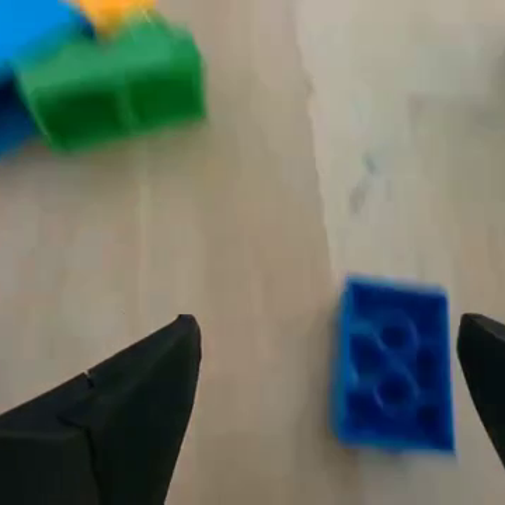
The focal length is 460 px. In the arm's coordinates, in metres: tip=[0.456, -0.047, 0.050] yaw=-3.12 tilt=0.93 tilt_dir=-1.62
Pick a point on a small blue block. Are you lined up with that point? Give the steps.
Small blue block: at (394, 365)
Where the gripper would land if lowered vertically: (305, 384)
Error right in the picture: about 0.023 m
Error up in the picture: about 0.000 m
Picture right, in the arm's axes = (cos(yaw), sin(yaw)) = (cos(-3.12), sin(-3.12)) = (-1.000, -0.022)
Picture up, in the arm's axes = (-sin(yaw), cos(yaw)) = (0.022, -1.000)
Move = error right * picture right + error up * picture up = 0.023 * (-1.000, -0.022) + 0.000 * (0.022, -1.000) = (-0.023, -0.001) m
Target = tip + move = (0.456, -0.047) + (-0.023, -0.001) = (0.433, -0.048) m
Length of the move = sqrt((-0.023)^2 + (-0.001)^2) = 0.023 m
Lined up (within 0.02 m)? 0.023 >= 0.02, so no
